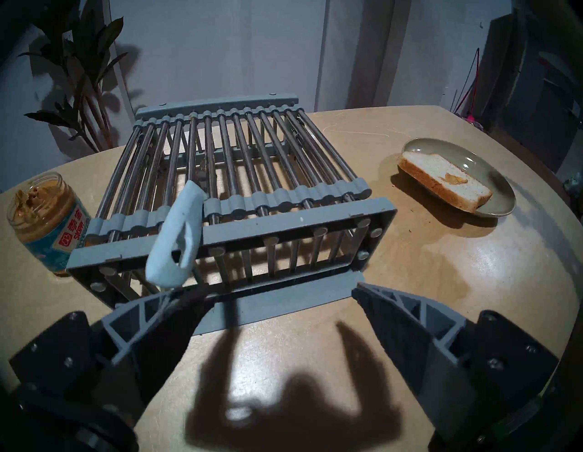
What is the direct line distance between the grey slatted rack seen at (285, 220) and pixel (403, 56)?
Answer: My estimate is 2268 mm.
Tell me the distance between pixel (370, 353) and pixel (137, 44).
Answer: Close to 1765 mm.
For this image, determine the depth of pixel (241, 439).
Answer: Depth: 124 mm.
